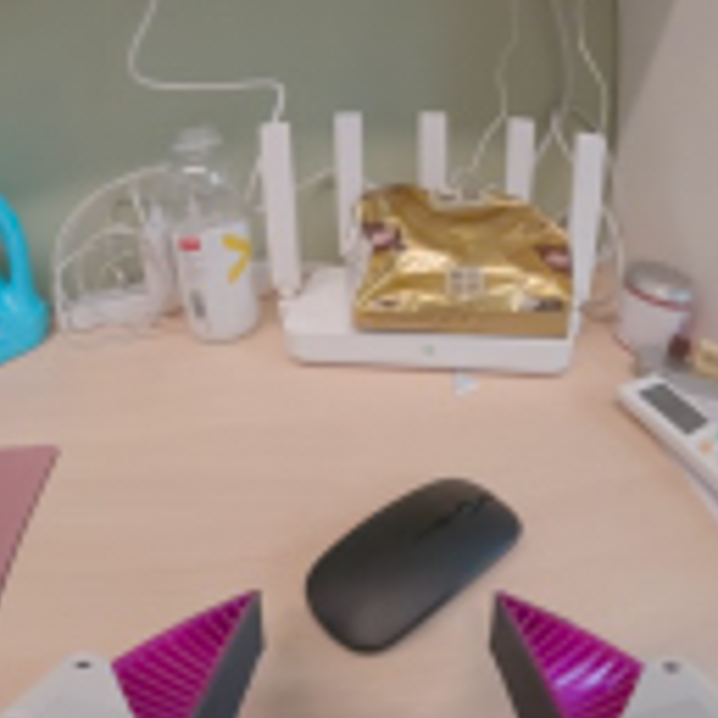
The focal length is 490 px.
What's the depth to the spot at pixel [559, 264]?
312 mm.

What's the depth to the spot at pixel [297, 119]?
450 mm.

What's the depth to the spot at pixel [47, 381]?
391 mm.

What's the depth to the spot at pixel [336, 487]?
269 mm.

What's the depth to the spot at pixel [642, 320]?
361 mm.

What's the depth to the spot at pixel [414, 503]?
222 mm.

